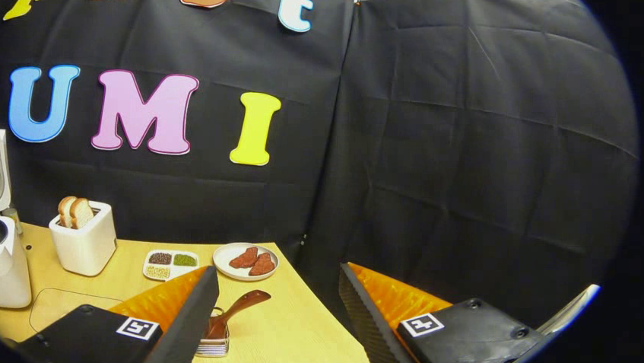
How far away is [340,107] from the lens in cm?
106.0

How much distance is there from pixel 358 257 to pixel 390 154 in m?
0.479

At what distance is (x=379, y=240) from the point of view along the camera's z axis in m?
0.902

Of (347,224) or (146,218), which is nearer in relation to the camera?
(146,218)

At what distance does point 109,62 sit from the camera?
46.8 cm

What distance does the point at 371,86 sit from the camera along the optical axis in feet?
3.207

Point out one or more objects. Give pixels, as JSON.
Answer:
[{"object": "desk", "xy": [291, 353]}, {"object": "wooden spoon", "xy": [237, 304]}, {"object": "chopstick holder", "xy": [213, 345]}]

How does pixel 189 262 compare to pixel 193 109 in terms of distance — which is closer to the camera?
pixel 189 262

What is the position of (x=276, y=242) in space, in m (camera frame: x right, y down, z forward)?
(-0.194, 0.311, 1.045)

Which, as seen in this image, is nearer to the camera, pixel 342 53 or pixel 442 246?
pixel 442 246

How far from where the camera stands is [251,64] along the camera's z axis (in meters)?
0.780

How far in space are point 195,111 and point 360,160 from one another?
675mm

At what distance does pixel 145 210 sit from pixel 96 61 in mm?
630

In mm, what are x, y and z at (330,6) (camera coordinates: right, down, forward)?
(93, -983, 929)

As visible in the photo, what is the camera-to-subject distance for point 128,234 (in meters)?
0.654

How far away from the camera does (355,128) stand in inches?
40.28

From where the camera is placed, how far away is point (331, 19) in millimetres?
952

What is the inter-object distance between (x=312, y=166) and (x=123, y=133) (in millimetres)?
772
